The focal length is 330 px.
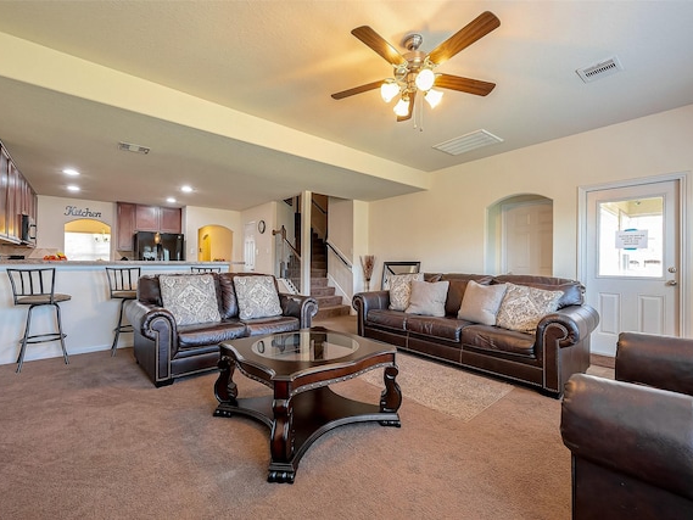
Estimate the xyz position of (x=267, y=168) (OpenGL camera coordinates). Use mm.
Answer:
(-1100, 1261, -4445)

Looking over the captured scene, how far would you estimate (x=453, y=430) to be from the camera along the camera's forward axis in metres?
2.15

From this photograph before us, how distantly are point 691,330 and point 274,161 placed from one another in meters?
4.77

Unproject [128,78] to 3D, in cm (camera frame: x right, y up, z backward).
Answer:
(-181, 150, -263)

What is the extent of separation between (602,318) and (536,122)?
7.86ft

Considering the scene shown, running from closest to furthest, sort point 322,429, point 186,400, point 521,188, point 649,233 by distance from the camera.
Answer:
point 322,429 → point 186,400 → point 649,233 → point 521,188

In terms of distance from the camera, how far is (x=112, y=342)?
3893mm

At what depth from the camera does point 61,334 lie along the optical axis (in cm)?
335

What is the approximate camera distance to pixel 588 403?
3.47 ft

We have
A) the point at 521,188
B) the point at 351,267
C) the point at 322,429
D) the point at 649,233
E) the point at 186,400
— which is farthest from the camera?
the point at 351,267

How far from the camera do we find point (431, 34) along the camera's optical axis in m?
2.25

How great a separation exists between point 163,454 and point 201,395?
2.63 feet

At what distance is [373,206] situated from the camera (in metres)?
6.72

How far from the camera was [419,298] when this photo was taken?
4.03 meters

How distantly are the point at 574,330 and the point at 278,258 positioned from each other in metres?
5.87

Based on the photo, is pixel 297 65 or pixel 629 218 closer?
pixel 297 65

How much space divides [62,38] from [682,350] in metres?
4.12

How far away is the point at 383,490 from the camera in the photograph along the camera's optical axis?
1574 mm

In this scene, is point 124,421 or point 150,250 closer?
point 124,421

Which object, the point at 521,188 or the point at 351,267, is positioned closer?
the point at 521,188

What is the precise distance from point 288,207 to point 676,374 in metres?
7.09

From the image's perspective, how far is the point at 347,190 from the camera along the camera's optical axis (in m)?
5.77

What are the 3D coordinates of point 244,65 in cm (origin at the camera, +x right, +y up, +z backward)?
(-81, 154, -253)
